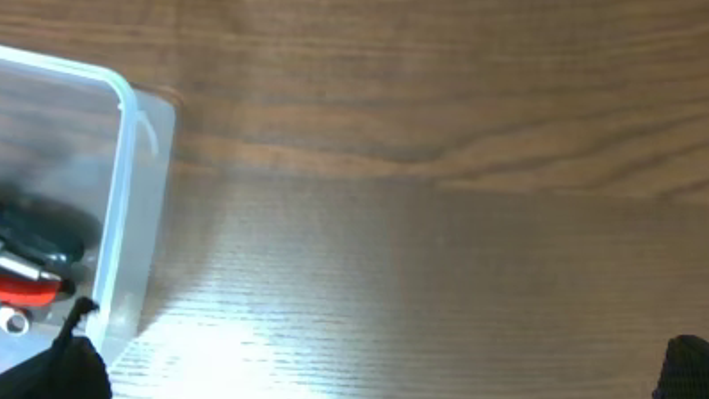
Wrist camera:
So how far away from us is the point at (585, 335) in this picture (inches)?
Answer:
about 14.9 in
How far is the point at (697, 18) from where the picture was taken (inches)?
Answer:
about 13.8 in
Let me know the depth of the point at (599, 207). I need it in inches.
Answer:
about 14.5 in
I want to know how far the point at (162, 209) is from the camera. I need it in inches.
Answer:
about 14.9 in
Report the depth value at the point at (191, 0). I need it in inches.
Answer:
about 14.2 in
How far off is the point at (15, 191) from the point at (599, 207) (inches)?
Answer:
about 14.8 in
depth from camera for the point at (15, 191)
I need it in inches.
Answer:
about 14.9 in
